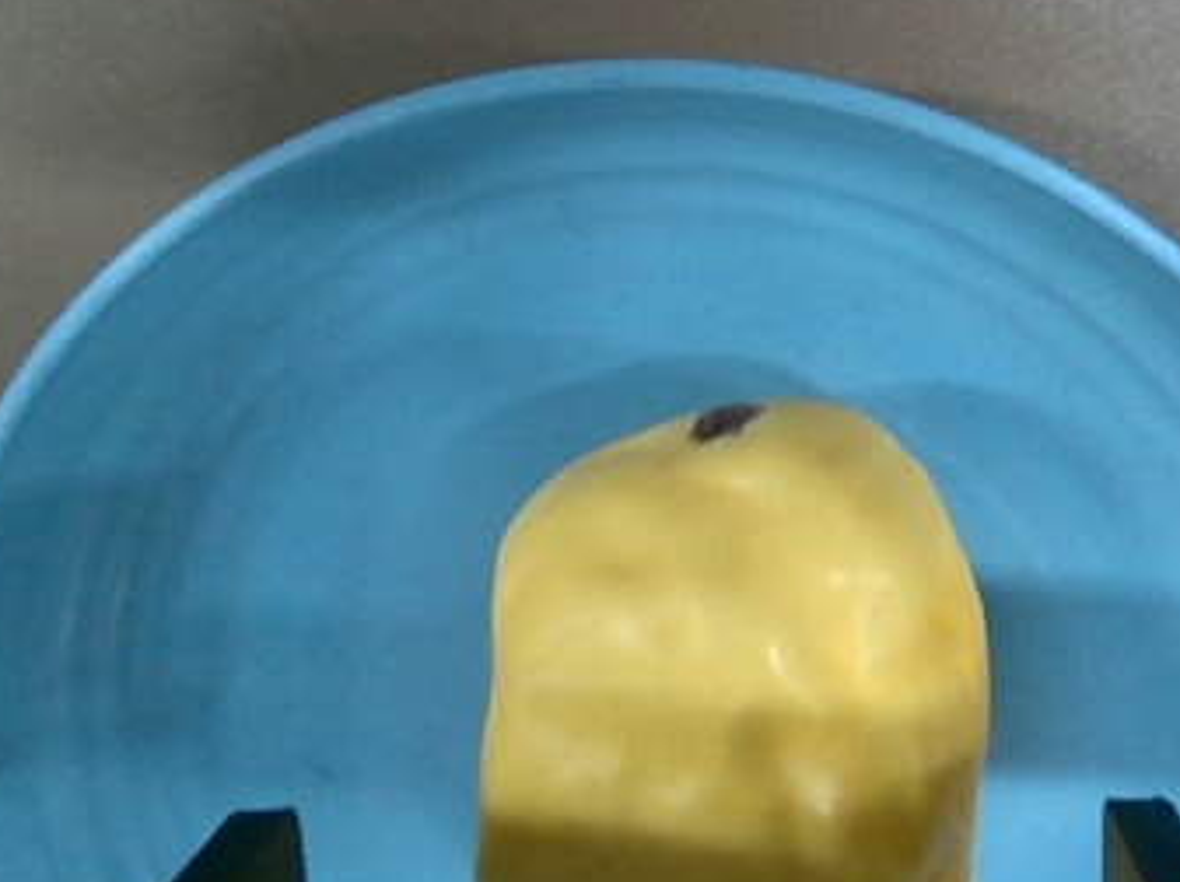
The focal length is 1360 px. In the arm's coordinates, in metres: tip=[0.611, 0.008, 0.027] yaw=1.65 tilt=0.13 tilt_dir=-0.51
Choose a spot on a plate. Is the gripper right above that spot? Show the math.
Plate: pixel (155, 554)
Spot straight below the gripper: (706, 838)
Offset right in the image: about -0.076 m
Offset up in the image: about 0.028 m
Image right, in the arm's axes = (cos(yaw), sin(yaw)) = (cos(1.65), sin(1.65)) = (-0.079, 0.997)
Image up, in the arm's axes = (-sin(yaw), cos(yaw)) = (-0.997, -0.079)
Move = offset right * image right + offset up * image up = -0.076 * (-0.079, 0.997) + 0.028 * (-0.997, -0.079) = (-0.022, -0.078) m
New position = tip + move = (0.611, 0.008) + (-0.022, -0.078) = (0.589, -0.070) m
Distance to move = sqrt((-0.022)^2 + (-0.078)^2) = 0.081 m
Lined up (within 0.02 m)? 0.081 >= 0.02, so no
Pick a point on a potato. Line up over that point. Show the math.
Potato: pixel (737, 726)
Spot straight below the gripper: (706, 838)
Offset right in the image: about 0.006 m
Offset up in the image: about 0.027 m
Image right, in the arm's axes = (cos(yaw), sin(yaw)) = (cos(1.65), sin(1.65)) = (-0.079, 0.997)
Image up, in the arm's axes = (-sin(yaw), cos(yaw)) = (-0.997, -0.079)
Move = offset right * image right + offset up * image up = 0.006 * (-0.079, 0.997) + 0.027 * (-0.997, -0.079) = (-0.027, 0.004) m
New position = tip + move = (0.611, 0.008) + (-0.027, 0.004) = (0.584, 0.012) m
Distance to move = sqrt((-0.027)^2 + 0.004^2) = 0.027 m
Lined up before the move (within 0.02 m)? 0.027 >= 0.02, so no
